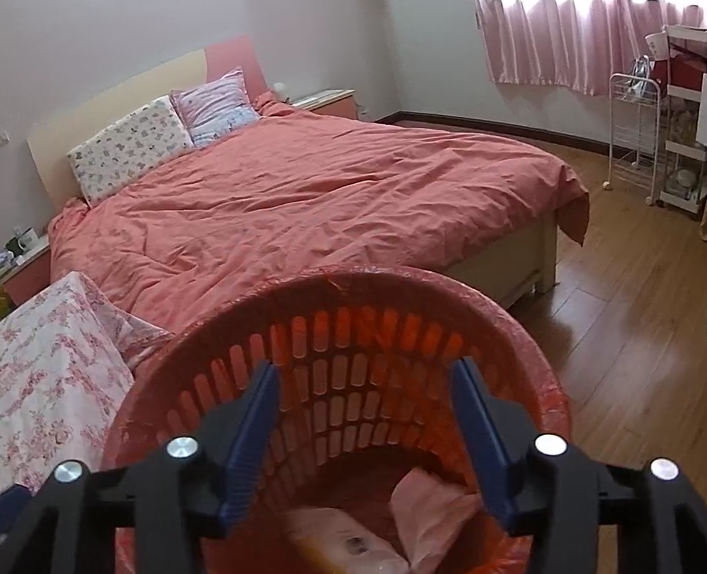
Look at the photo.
At which pixel can you see an orange bin, and how far away, in m?
342,369, 0.352 m
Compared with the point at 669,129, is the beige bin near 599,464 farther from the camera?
not in view
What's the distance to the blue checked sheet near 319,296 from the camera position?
not found
Say the depth of the point at 611,64.
about 1.464 m
I need to know: is the point at 251,440 nearer the camera than the point at 437,124 is?
yes
